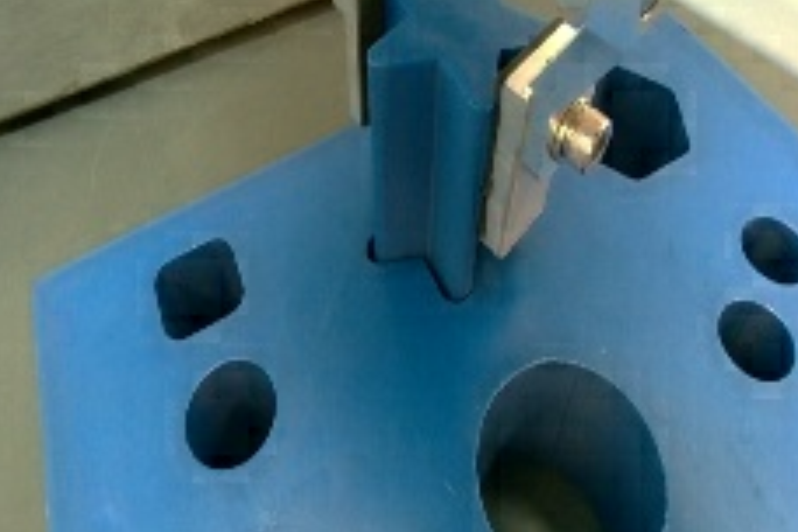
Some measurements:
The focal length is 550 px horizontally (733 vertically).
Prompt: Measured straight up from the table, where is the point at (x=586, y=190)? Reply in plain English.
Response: Its height is 5.2 centimetres.

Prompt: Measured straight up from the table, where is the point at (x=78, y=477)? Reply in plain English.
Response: Its height is 5.1 centimetres.

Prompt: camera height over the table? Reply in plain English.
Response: The camera is at 17.3 centimetres.

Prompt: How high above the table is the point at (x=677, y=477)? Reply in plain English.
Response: It's 5.2 centimetres up.

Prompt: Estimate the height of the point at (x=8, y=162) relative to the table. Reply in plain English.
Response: It's 0.0 centimetres up.

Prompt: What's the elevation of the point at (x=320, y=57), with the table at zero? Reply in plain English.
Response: It's 0.0 centimetres up.

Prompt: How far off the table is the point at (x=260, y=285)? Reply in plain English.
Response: It's 5.2 centimetres up.

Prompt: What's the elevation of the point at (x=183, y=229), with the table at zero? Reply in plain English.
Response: It's 5.1 centimetres up.

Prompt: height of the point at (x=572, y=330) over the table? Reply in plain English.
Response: Its height is 5.2 centimetres.

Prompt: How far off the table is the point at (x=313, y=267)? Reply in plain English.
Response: Its height is 5.2 centimetres.

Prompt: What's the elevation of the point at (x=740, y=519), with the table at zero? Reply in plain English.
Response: Its height is 5.2 centimetres.

